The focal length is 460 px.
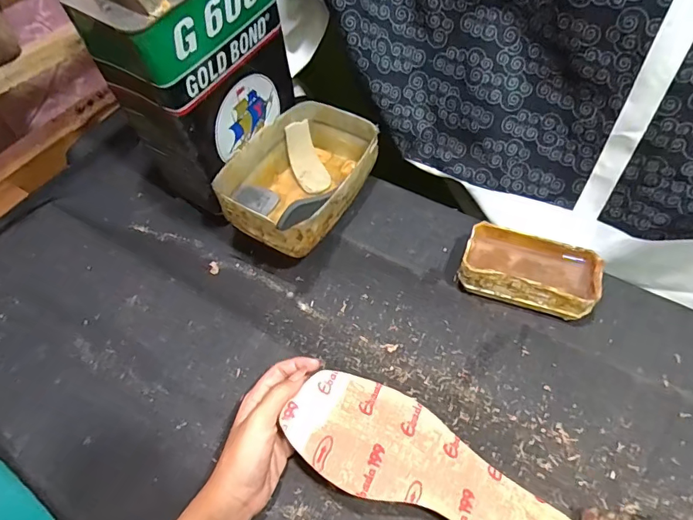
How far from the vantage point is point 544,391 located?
0.440 metres

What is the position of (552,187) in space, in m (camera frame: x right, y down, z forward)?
(0.258, -0.091, 0.580)

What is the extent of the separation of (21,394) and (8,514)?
32.1 cm

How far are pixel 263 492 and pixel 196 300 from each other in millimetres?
217

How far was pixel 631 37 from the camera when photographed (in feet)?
1.419

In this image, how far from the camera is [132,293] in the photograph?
0.492 meters

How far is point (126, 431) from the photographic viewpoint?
41.6cm

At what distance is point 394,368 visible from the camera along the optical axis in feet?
1.523

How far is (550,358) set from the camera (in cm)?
44.4

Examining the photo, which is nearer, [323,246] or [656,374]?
[656,374]

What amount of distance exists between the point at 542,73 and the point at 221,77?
350 mm

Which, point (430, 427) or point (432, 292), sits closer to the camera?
point (430, 427)

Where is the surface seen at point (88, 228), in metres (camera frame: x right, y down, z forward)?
(-0.311, -0.038, 0.560)

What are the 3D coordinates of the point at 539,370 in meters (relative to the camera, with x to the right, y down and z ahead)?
(0.185, 0.106, 0.446)

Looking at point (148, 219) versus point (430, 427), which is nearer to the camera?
point (430, 427)

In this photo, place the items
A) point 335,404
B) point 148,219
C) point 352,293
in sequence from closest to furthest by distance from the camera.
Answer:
1. point 335,404
2. point 352,293
3. point 148,219

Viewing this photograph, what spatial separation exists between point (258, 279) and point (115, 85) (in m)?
0.243

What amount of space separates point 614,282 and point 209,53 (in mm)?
453

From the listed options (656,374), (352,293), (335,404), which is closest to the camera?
(335,404)

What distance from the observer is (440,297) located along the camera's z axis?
0.484 meters

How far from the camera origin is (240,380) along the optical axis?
17.15 inches

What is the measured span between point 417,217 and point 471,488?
0.288 meters

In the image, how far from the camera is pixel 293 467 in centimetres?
39.3
